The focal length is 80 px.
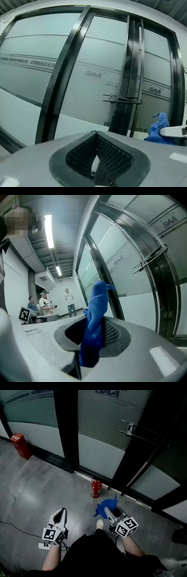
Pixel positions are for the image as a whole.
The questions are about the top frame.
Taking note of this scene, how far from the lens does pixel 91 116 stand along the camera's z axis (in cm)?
90.0

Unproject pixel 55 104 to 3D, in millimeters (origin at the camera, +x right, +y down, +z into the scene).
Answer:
(-441, 129, 914)

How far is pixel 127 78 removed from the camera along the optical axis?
0.95 meters

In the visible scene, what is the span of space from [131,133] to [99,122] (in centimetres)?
37.4

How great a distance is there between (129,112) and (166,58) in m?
1.08

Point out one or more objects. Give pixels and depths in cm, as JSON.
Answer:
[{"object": "cloth", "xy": [160, 126], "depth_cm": 20.2}]

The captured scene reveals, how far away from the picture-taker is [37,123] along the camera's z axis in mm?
889

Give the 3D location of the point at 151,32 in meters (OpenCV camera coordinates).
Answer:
(1.015, -1.082, 1.070)

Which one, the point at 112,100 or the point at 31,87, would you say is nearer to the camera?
the point at 112,100

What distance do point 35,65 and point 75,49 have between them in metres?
0.62

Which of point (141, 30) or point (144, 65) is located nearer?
point (144, 65)

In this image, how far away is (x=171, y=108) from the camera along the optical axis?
2.839ft

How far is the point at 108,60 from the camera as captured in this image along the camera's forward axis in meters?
0.99

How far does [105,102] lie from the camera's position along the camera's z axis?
920 mm

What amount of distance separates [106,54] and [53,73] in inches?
27.70

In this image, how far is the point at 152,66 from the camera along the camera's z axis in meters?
0.97

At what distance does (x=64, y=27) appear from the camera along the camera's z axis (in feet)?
3.67
